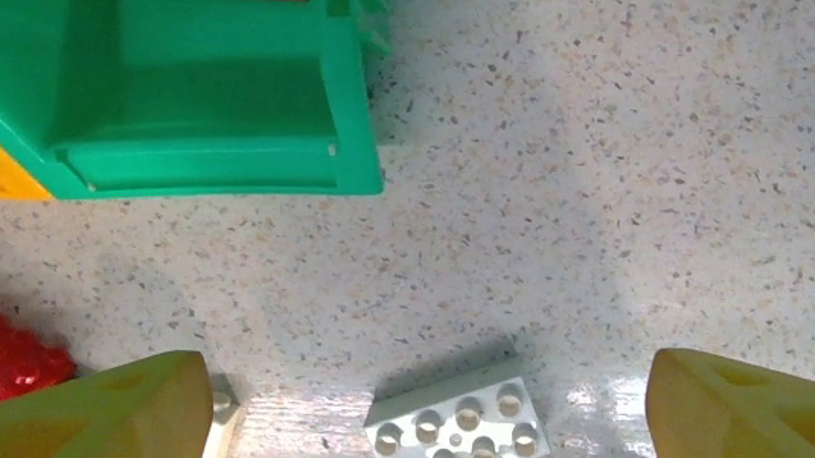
If the gripper were to line up with the white brick at 457,435, would it shift left or right?
[a] left
[b] right
b
Determine the axial distance between the fingertips and the white brick at 457,435.
[a] 0.084 metres
[b] 0.129 metres
[c] 0.054 metres
a
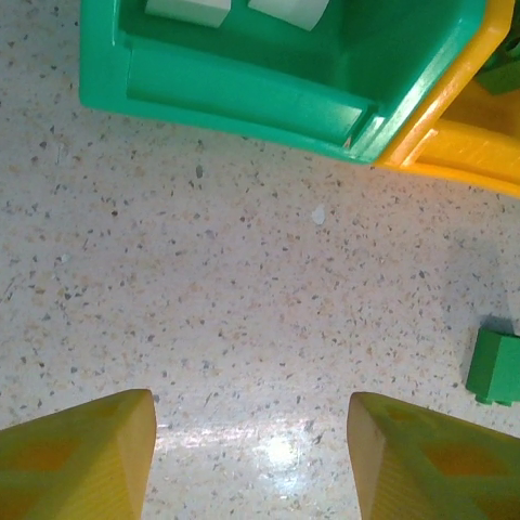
If the gripper were to line up with the green bin at 224,98, would it shift left or right?
[a] left
[b] right
a
Determine the axial distance between the fingertips and the green bin at 224,98.
[a] 0.201 metres
[b] 0.094 metres
b
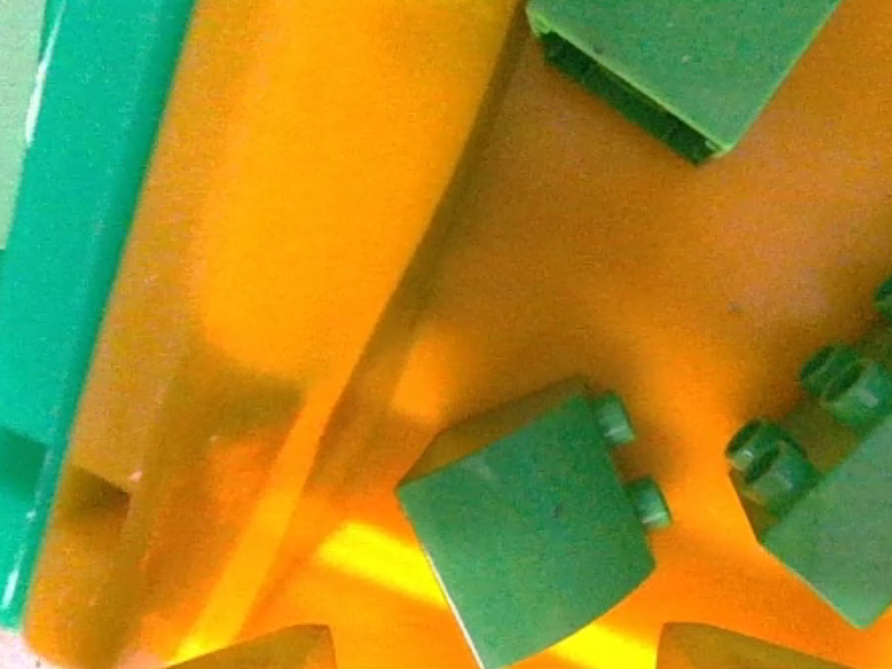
If the gripper were to line up with the orange-yellow container at 340,123, would it shift left or right?
[a] left
[b] right
a
Determine the axial distance between the fingertips and the small green lego at 531,521.
[a] 0.053 metres
[b] 0.024 metres
[c] 0.011 metres
b
